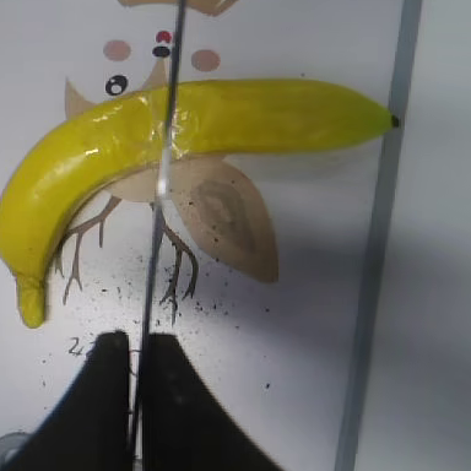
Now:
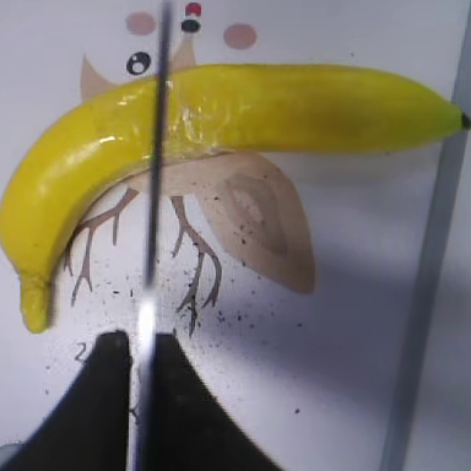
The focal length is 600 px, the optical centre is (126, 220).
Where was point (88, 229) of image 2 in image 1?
[77, 234]
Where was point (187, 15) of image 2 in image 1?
[158, 42]
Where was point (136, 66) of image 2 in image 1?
[114, 88]
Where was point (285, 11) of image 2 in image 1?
[242, 35]
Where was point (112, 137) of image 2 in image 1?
[96, 150]
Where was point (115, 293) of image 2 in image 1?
[104, 291]
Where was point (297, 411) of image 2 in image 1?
[268, 386]
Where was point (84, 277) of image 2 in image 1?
[74, 278]
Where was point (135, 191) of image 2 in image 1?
[118, 199]
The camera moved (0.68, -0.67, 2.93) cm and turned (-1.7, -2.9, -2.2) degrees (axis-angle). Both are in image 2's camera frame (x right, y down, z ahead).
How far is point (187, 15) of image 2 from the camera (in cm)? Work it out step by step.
Match in image 1: (158, 42)
Lens distortion: small
Corrected for the turn = (158, 42) rotated by (1.7, 2.9, 2.2) degrees = (196, 24)
Parallax in x = 196 − 187 = 9 px, too small to triangulate
Depth ≈ 25.7 cm
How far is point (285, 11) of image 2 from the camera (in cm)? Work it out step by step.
Match in image 1: (242, 35)
Lens distortion: small
Corrected for the turn = (242, 35) rotated by (1.7, 2.9, 2.2) degrees = (283, 18)
Parallax in y = 18 − 11 = 7 px, too small to triangulate
Depth ≈ 24.9 cm
